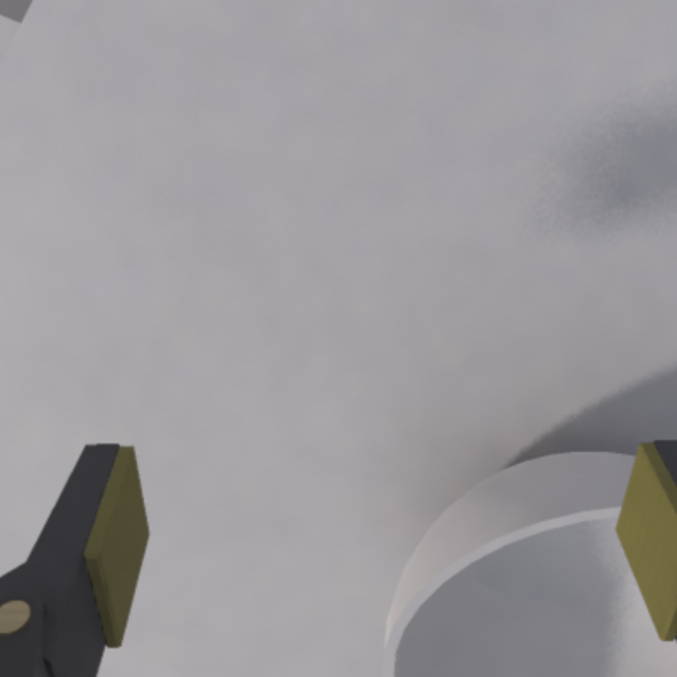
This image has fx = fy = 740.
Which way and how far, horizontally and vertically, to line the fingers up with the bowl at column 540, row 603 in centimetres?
right 5.5 cm; down 11.0 cm

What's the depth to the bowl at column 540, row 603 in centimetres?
23.4 cm

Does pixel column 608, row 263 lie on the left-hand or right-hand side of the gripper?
right

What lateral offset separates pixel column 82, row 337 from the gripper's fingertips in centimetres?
left 7.2 cm

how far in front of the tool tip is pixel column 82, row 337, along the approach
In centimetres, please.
6.0 cm

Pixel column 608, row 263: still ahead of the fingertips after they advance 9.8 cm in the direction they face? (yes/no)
no

